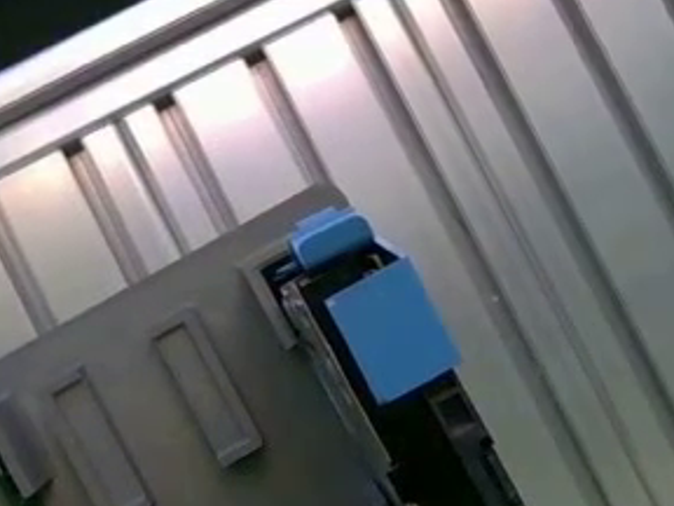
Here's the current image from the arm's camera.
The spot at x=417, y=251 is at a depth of 36.2 cm.
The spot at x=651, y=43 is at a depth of 37.3 cm.
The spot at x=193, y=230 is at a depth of 35.6 cm.
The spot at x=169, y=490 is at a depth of 34.1 cm.
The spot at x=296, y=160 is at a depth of 36.1 cm.
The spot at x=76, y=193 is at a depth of 35.4 cm.
